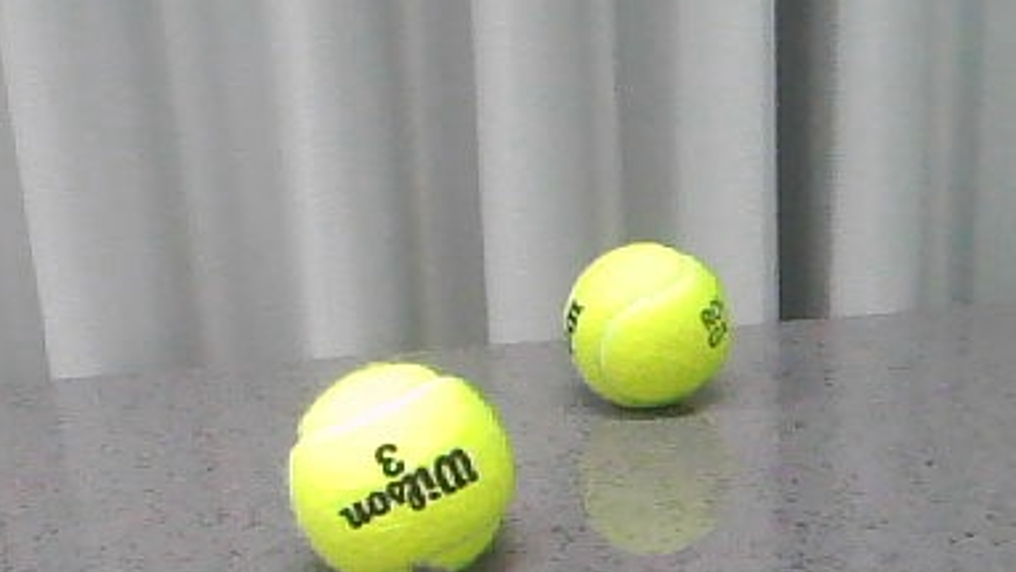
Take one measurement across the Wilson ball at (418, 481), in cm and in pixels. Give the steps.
Physical span ≈ 6.6 cm
Edges: (296, 441), (505, 510)
Span in the image = √((505 − 296)² + (510 − 441)²) = 220 px
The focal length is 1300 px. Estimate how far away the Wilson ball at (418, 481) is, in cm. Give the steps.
Depth = focal length × physical span / span in the image = 1300 × 6.6 / 220 = 39.0 cm
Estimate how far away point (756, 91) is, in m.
0.642
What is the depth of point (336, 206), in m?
0.656
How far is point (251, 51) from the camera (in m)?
0.644
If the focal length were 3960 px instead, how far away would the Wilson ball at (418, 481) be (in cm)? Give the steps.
Depth = focal length × physical span / span in the image = 3960 × 6.6 / 220 = 118.8 cm
